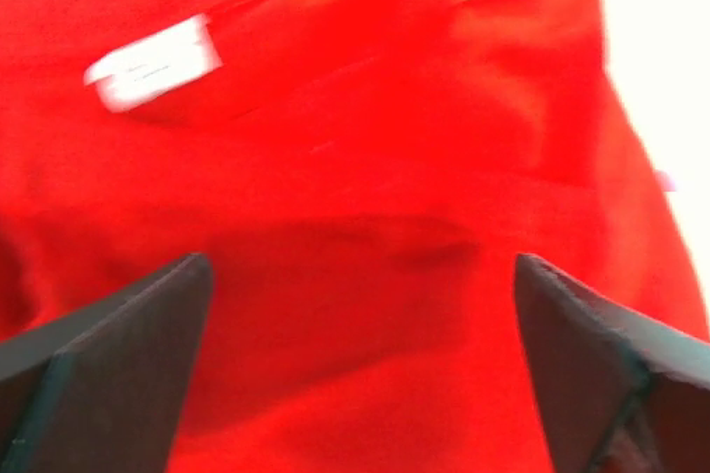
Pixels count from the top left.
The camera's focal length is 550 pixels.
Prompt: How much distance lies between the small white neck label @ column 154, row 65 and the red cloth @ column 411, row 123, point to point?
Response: 76 mm

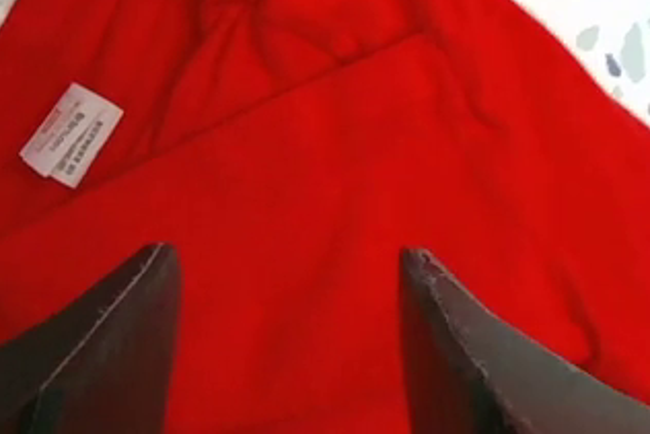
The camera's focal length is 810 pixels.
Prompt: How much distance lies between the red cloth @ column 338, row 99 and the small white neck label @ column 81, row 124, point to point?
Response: 85 mm

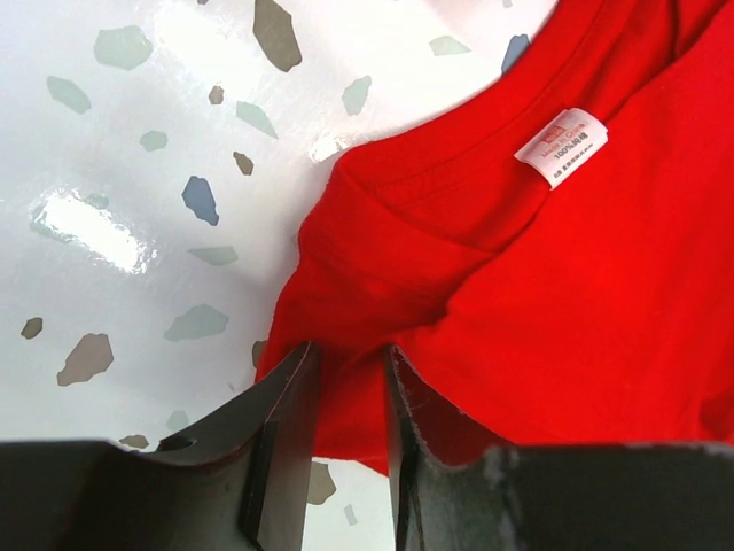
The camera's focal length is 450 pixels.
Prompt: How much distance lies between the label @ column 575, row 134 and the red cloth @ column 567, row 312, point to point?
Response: 74 mm

